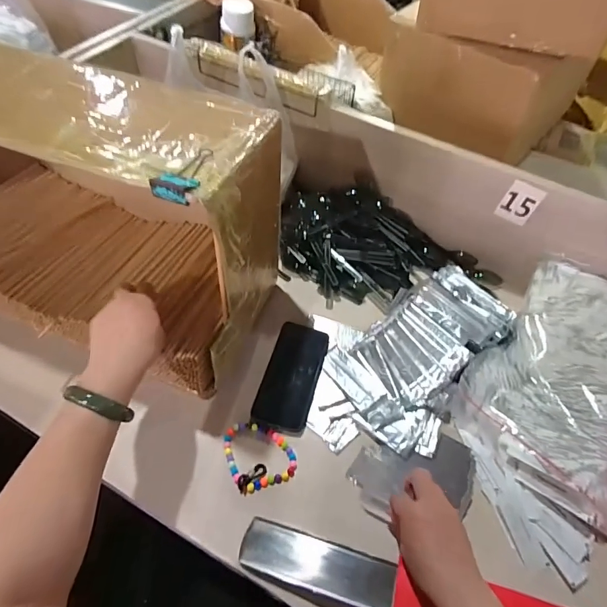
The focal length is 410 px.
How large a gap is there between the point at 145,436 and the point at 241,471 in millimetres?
146

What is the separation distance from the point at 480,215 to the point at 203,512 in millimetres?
611

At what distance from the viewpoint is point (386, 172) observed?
0.725 metres

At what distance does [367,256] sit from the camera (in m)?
0.726

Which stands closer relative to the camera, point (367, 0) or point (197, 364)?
point (197, 364)

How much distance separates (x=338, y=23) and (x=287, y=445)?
114.1 centimetres

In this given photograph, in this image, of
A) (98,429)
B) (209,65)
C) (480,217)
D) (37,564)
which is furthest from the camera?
(209,65)

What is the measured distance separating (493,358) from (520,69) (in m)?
0.493

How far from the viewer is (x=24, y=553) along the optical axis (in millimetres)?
320

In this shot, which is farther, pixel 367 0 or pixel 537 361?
pixel 367 0

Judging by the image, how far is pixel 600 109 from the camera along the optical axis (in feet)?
4.645

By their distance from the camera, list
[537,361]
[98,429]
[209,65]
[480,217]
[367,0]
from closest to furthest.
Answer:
[98,429]
[537,361]
[480,217]
[209,65]
[367,0]

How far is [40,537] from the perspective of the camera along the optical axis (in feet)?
1.090

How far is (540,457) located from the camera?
52.1cm

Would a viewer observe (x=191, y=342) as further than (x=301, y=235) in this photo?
No

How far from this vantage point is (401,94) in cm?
83.8

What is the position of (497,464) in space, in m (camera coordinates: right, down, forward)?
(0.267, 0.222, 0.562)

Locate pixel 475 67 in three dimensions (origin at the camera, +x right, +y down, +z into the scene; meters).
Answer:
(0.307, -0.422, 0.730)

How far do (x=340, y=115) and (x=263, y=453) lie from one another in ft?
1.821

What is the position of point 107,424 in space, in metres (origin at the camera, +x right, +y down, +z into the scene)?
(-0.192, 0.118, 0.400)

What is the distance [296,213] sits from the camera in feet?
2.523

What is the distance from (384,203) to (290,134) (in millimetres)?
215

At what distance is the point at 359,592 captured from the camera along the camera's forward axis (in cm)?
47.2
